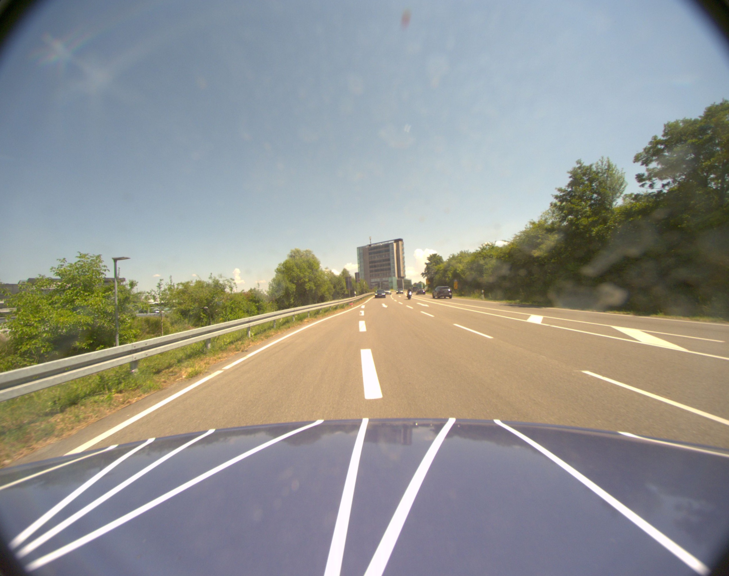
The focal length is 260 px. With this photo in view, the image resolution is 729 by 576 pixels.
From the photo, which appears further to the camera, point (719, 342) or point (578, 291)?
point (578, 291)

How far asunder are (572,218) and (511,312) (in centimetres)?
786

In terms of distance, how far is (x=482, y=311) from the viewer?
16.0m

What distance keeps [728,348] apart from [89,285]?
70.8 feet

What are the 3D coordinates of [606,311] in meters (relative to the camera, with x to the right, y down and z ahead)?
(13.66, 1.16, 14.51)

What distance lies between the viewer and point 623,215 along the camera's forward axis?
15.7m

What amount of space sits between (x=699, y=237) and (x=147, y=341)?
31.3 metres

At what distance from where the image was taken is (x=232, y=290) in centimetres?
2125

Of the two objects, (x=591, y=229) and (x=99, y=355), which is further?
(x=591, y=229)

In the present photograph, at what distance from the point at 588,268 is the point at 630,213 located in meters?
3.86

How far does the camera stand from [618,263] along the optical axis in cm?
1578

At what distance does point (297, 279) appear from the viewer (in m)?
39.4

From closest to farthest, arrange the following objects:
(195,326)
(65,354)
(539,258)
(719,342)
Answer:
(719,342) → (65,354) → (195,326) → (539,258)

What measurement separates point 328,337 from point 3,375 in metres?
11.3

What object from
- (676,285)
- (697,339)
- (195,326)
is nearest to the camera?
(697,339)

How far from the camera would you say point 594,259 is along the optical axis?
17.5 meters

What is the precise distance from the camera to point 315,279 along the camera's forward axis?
1701 inches

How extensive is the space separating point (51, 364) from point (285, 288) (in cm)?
2743

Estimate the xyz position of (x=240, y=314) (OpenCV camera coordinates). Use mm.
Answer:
(-12004, 2249, 24577)

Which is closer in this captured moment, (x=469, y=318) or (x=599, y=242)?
(x=469, y=318)

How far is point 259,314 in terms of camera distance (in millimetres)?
30779

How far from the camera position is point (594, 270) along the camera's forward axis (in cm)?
1766

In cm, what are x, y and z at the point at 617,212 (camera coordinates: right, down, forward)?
(1633, -507, 1661)
